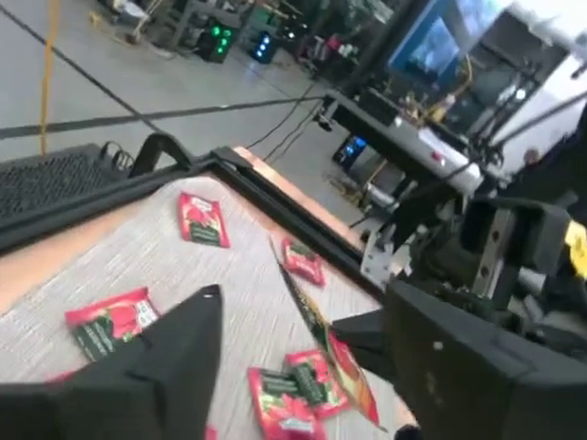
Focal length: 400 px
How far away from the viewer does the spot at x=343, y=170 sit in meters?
Maybe 4.10 m.
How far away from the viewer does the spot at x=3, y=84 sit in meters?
Maybe 1.96 m.
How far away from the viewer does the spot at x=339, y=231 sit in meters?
Maybe 0.71 m.
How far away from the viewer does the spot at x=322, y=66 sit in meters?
Maybe 5.38 m.
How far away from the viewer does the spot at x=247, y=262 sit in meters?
Maybe 0.48 m.
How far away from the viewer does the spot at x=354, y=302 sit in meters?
Maybe 0.56 m.
